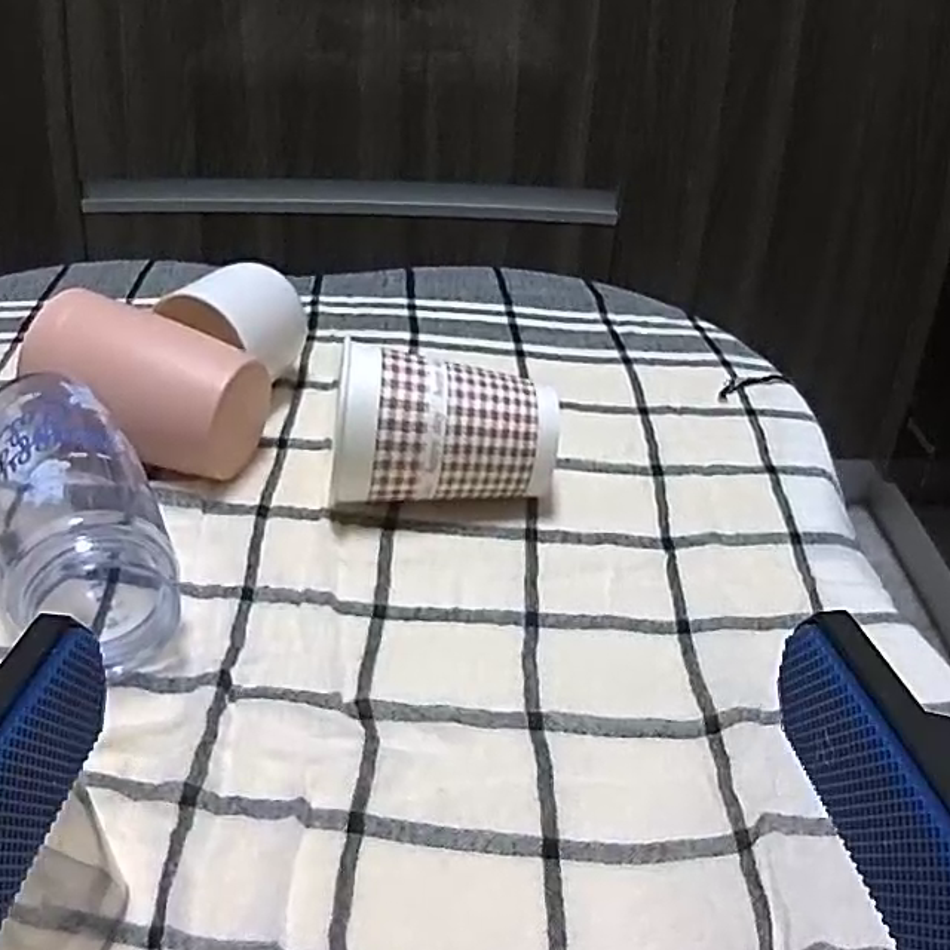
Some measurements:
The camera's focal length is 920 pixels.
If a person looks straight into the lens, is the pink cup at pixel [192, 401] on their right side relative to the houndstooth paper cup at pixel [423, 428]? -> yes
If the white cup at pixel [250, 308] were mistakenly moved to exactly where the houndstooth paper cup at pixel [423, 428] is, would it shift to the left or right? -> right
